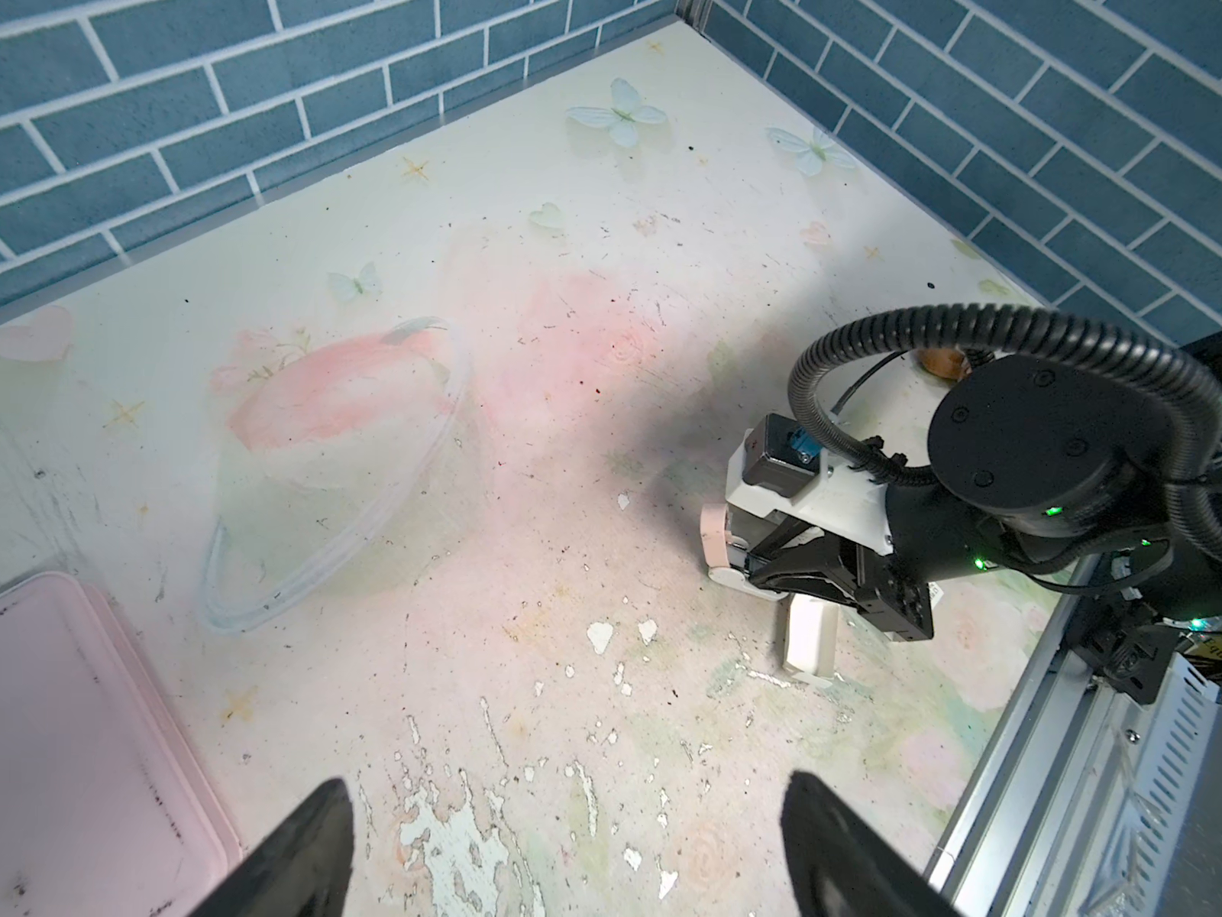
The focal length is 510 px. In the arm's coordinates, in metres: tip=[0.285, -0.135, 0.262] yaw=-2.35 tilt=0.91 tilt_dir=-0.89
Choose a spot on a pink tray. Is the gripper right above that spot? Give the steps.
Pink tray: at (77, 804)
Going straight down, the gripper lands at: (500, 771)
Offset right in the picture: about -0.217 m
Offset up in the picture: about -0.012 m
Picture right, in the arm's axes = (cos(yaw), sin(yaw)) = (cos(-2.35), sin(-2.35)) = (-0.703, -0.711)
Picture up, in the arm's axes = (-sin(yaw), cos(yaw)) = (0.711, -0.703)
Move = offset right * picture right + offset up * picture up = -0.217 * (-0.703, -0.711) + (-0.012) * (0.711, -0.703) = (0.144, 0.163) m
New position = tip + move = (0.285, -0.135) + (0.144, 0.163) = (0.429, 0.028) m
Distance to move = sqrt(0.144^2 + 0.163^2) = 0.217 m
Lined up (within 0.02 m)? 0.217 >= 0.02, so no
